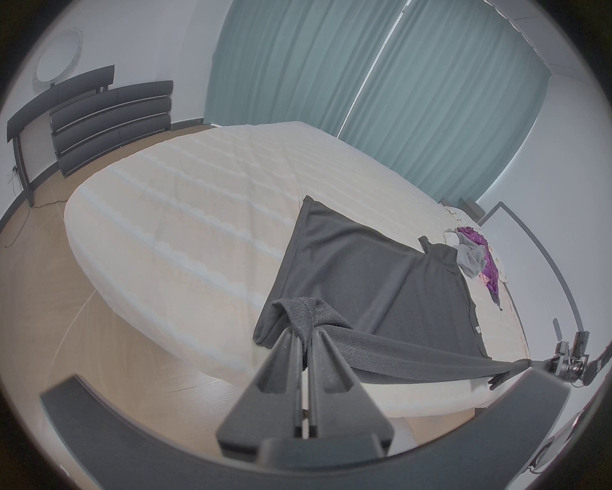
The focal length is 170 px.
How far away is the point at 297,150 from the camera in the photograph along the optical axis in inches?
22.69

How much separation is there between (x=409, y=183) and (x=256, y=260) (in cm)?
138.5

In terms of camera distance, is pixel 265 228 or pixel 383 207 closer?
pixel 265 228

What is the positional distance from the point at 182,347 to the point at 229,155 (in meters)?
0.427

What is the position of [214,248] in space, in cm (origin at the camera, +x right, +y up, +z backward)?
(-12.3, -0.4, -20.4)

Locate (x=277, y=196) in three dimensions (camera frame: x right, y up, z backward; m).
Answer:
(-0.059, 0.100, -0.329)

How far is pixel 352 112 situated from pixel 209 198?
5.120 feet

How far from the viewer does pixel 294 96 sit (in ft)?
4.042

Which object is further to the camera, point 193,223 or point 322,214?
point 322,214

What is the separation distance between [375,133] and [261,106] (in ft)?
3.852

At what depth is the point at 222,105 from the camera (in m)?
1.406

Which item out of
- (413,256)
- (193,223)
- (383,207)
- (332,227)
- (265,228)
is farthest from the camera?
(383,207)

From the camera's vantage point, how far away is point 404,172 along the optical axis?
1.398 m

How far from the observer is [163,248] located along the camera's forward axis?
173 mm

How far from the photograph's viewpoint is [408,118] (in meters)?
1.075

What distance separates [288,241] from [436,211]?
113.7 cm

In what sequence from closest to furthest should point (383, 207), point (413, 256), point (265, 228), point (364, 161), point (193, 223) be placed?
1. point (193, 223)
2. point (265, 228)
3. point (413, 256)
4. point (383, 207)
5. point (364, 161)

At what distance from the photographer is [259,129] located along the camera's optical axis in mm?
619

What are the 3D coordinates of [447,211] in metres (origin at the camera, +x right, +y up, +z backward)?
(1.273, 0.300, -1.182)

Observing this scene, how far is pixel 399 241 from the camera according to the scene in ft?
1.316

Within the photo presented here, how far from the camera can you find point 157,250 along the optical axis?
0.167 m

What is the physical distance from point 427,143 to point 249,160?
164.2cm

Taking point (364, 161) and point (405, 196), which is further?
point (364, 161)
